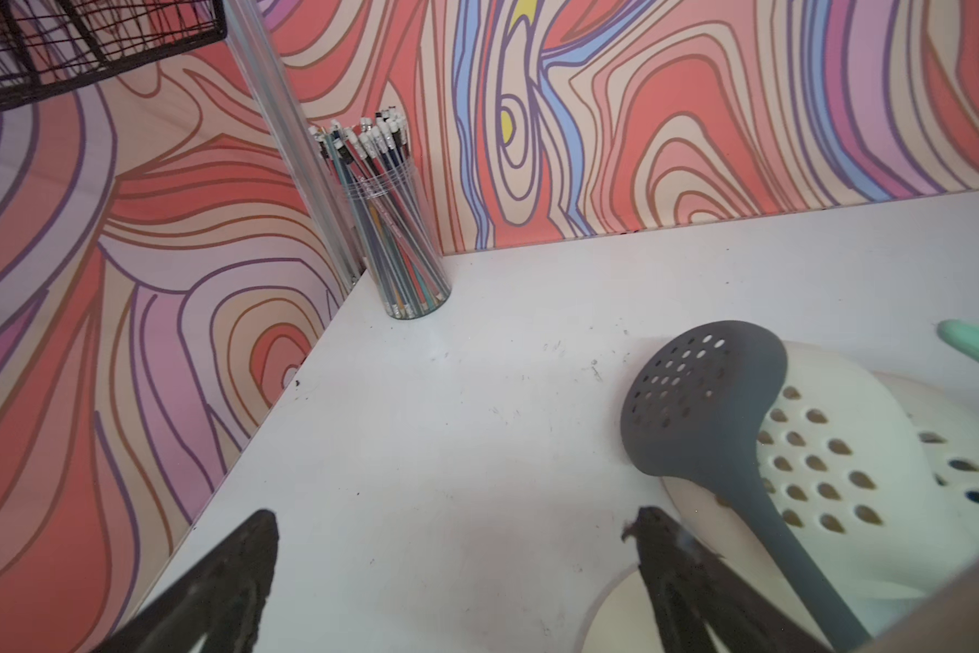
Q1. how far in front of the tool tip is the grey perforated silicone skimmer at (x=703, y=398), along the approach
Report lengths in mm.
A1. around 94 mm

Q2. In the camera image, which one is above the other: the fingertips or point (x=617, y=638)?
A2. the fingertips

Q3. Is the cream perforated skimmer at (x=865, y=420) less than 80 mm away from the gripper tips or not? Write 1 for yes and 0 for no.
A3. 0

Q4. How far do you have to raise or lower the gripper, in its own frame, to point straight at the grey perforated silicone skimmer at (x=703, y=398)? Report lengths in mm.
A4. 33 mm down

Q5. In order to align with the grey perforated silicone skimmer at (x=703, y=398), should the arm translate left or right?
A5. right

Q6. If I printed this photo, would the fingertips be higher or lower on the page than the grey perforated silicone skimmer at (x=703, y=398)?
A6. lower

